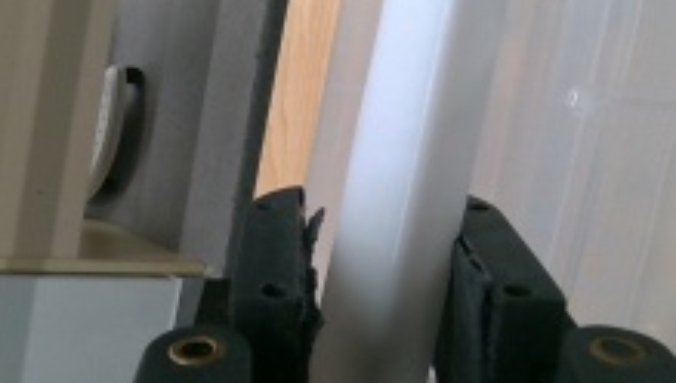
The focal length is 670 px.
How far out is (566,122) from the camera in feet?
1.079

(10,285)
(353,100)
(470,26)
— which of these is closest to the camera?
(470,26)

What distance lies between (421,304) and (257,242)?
0.086 ft

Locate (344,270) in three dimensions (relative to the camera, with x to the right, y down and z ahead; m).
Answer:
(0.001, 0.012, 0.100)

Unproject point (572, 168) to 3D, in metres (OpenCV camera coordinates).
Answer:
(0.111, -0.011, 0.325)

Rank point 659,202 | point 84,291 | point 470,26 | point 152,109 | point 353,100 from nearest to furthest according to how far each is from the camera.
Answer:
point 470,26, point 659,202, point 353,100, point 84,291, point 152,109

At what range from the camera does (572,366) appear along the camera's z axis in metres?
0.073

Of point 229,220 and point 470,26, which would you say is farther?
point 229,220

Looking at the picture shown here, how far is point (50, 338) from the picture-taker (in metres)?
1.343

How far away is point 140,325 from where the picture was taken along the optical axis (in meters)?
1.486

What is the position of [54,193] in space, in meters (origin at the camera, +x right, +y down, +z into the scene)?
(-0.584, 0.003, 1.339)

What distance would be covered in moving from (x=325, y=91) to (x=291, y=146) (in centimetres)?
4.8

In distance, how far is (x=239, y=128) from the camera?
1.564 m

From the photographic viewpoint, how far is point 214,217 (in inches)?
63.13

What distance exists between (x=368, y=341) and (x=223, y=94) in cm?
157.8

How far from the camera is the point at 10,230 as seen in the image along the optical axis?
1.289 m

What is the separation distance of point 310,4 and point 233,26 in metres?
1.196

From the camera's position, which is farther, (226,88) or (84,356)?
(226,88)

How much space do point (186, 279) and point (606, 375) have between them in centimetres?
153.7

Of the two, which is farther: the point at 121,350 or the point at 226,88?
the point at 226,88

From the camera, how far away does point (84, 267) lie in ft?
4.560

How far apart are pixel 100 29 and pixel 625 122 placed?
1.262 metres

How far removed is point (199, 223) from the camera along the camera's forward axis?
1.644m
